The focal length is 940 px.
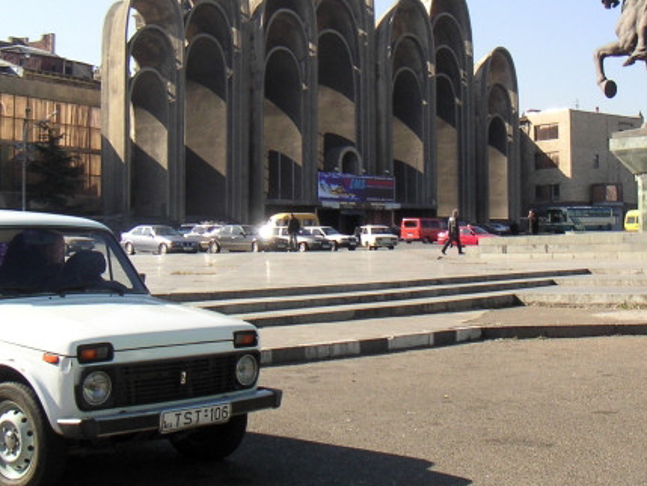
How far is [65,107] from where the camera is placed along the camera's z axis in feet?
216

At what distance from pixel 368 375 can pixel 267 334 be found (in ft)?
9.85

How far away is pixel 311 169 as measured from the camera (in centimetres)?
6693

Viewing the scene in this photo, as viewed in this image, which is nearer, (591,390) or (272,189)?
(591,390)

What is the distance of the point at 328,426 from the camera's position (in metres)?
7.48

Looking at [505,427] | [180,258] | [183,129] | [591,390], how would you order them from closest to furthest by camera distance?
1. [505,427]
2. [591,390]
3. [180,258]
4. [183,129]

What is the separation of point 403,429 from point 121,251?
100 inches

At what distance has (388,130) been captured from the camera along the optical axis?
73398mm

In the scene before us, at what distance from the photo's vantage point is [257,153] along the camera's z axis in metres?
63.6

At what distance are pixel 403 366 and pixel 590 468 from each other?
485cm

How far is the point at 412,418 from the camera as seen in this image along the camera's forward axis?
7740mm

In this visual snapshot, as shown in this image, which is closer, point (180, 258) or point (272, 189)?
point (180, 258)

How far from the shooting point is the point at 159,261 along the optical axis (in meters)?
29.9

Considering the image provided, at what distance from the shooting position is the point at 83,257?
21.5 feet

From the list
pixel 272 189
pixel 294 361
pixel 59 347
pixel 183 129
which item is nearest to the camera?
pixel 59 347

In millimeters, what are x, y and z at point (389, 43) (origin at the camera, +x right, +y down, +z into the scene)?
(5177, -15580, 72585)

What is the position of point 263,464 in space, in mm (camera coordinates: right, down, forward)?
(-398, 1450, 6261)

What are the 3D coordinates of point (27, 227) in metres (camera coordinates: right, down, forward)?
(-2.03, -0.11, 6.43)

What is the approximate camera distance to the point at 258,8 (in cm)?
6235

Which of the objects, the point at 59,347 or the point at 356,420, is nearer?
the point at 59,347

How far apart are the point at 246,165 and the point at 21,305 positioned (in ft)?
189

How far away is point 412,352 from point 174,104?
47668 mm

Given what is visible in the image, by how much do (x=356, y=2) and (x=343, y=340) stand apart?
2412 inches
